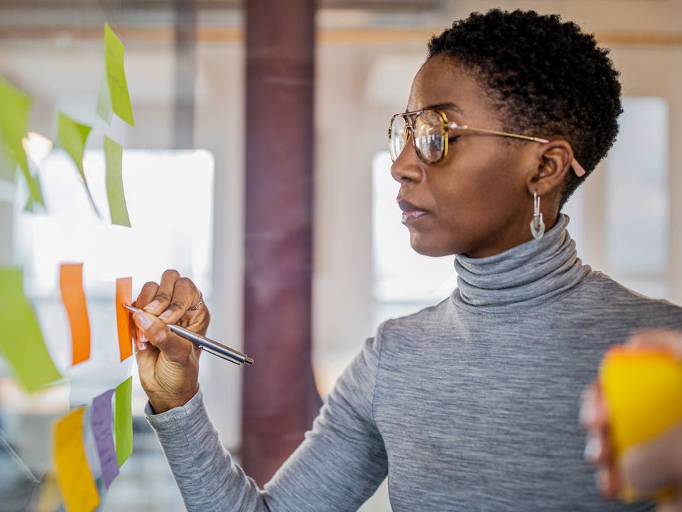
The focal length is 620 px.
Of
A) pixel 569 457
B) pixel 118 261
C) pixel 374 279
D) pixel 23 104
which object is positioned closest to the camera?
pixel 23 104

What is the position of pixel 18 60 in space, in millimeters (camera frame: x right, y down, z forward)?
(-953, -578, 1771)

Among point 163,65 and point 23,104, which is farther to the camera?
point 163,65

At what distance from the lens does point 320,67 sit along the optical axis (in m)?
1.69

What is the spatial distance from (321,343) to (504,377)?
0.90 m

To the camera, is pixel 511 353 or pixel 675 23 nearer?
pixel 511 353

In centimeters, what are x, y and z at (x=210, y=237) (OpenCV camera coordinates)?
(-35, -5, 165)

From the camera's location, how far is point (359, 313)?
5.52 ft

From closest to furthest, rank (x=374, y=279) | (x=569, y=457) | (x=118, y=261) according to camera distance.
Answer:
1. (x=569, y=457)
2. (x=118, y=261)
3. (x=374, y=279)

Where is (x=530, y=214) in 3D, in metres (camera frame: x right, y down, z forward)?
(0.25, -0.05, 0.83)

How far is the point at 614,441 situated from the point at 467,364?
44cm

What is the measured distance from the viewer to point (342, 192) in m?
1.67

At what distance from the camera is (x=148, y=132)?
1688 millimetres

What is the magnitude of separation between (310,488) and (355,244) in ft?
2.90

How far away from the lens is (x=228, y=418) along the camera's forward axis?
1.63m

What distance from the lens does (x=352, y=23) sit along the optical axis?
5.69 feet

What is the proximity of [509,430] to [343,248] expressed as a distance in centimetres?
96

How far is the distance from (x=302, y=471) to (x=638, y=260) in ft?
4.62

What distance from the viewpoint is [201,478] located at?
0.79m

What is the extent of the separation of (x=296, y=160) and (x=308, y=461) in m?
0.89

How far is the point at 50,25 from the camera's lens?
177cm

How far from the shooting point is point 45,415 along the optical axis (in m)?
1.92
